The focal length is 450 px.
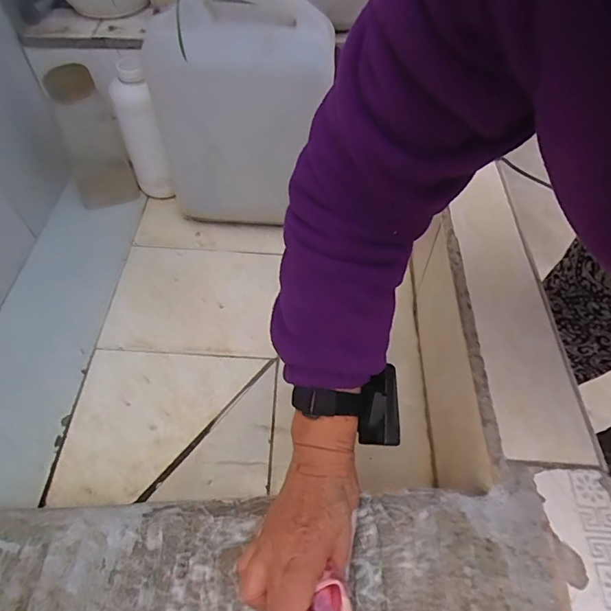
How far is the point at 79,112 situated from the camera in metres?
0.661

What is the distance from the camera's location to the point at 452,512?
369 millimetres

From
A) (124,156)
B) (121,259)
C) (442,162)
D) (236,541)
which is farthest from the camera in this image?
(124,156)

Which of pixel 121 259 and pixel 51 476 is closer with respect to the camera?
pixel 51 476

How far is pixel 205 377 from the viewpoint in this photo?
0.617m

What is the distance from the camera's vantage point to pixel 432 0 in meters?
0.207

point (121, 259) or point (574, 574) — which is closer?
point (574, 574)

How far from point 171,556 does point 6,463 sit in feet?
0.880

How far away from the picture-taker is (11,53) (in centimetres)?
64.1

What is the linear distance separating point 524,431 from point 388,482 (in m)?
0.200

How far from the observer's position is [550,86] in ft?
0.630

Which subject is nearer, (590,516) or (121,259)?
(590,516)

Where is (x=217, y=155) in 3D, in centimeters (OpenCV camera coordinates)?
(-12.0, -20.5, 61.6)

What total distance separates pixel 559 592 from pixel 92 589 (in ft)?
1.236

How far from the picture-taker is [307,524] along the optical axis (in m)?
0.325

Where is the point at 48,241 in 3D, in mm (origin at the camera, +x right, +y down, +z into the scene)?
(-403, -100, 707)

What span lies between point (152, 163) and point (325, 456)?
59.6 centimetres

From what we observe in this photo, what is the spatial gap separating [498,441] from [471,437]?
36mm

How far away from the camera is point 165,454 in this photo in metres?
0.553

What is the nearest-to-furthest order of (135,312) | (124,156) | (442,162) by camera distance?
(442,162)
(135,312)
(124,156)

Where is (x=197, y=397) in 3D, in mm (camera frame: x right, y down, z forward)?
(-144, 123, 599)

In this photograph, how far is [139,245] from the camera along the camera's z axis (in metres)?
0.740

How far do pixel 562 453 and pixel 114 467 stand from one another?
480mm
